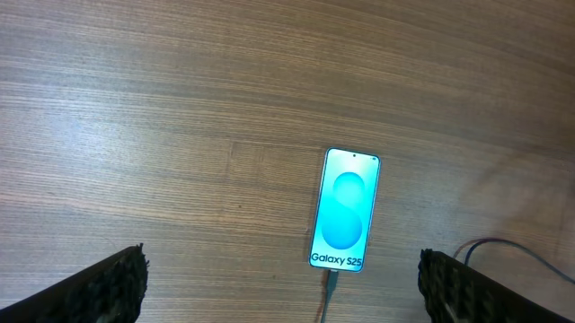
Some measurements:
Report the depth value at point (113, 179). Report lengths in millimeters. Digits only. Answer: 319
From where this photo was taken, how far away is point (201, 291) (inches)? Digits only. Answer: 13.1
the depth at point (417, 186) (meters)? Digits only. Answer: 0.381
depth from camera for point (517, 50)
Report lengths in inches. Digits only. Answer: 16.1
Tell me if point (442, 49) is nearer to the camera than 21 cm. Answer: no
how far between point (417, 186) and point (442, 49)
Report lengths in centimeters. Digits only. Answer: 18.7
